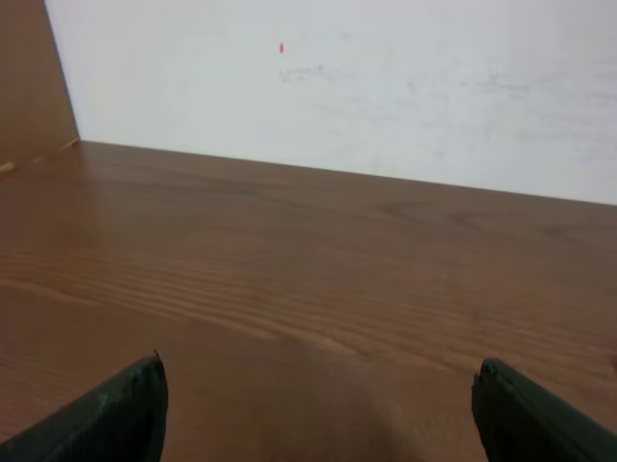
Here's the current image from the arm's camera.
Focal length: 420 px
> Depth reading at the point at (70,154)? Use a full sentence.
The point at (70,154) is at a depth of 654 millimeters.
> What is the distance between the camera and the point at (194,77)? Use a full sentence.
From the viewpoint of this photo, the point at (194,77) is 614 millimeters away.
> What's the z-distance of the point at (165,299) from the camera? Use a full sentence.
The depth of the point at (165,299) is 368 millimeters.
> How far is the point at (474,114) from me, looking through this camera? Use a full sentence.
In this image, the depth of the point at (474,114) is roughly 543 millimeters.
